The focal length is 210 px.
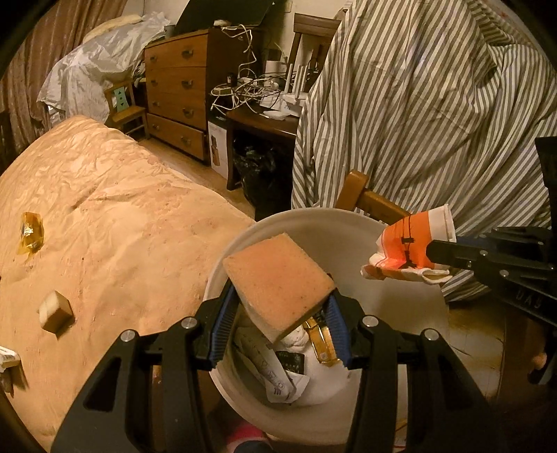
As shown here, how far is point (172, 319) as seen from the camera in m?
0.176

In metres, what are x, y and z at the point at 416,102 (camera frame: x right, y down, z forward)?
(0.380, -0.359, 0.427)

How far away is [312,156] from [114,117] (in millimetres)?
1657

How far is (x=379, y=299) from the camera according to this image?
0.923 feet

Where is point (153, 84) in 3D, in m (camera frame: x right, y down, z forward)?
(-0.909, -1.043, 1.050)

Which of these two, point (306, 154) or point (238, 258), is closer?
point (238, 258)

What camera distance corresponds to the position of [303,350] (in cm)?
28.6

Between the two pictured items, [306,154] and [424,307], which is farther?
[306,154]

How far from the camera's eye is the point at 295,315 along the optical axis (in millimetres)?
88

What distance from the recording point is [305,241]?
0.273 metres

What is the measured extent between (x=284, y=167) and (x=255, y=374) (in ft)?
2.181

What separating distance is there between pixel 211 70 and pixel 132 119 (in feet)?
3.114

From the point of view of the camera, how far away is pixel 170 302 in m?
0.184

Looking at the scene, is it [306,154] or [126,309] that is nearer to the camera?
[126,309]

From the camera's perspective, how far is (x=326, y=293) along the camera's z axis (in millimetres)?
96

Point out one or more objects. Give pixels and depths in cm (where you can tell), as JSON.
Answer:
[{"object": "wooden dresser", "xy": [178, 91], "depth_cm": 96.8}, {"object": "small tan block", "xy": [56, 310]}, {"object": "yellow wrapper", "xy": [31, 233]}, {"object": "orange-brown sponge block", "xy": [277, 284], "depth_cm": 9.7}, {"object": "cluttered desk", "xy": [265, 115], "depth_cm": 78.2}, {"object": "tan bed", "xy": [122, 227], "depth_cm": 22.4}]

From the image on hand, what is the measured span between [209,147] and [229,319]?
1239mm

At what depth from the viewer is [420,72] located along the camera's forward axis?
1.210ft
